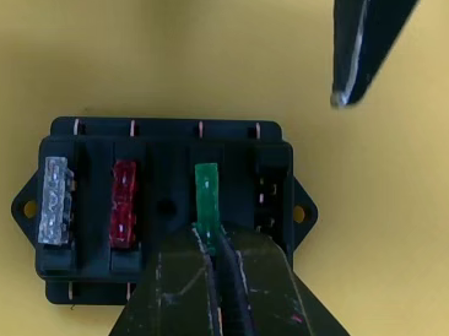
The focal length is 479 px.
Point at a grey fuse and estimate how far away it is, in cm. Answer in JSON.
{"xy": [55, 203], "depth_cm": 11.5}
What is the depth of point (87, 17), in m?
0.14
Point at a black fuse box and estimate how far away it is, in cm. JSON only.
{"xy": [146, 228], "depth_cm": 12.0}
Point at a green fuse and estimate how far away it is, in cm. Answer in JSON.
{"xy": [207, 192], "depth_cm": 11.0}
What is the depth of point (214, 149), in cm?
12.2
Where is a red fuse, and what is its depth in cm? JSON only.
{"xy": [123, 205], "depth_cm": 11.4}
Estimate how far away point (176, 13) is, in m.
0.14
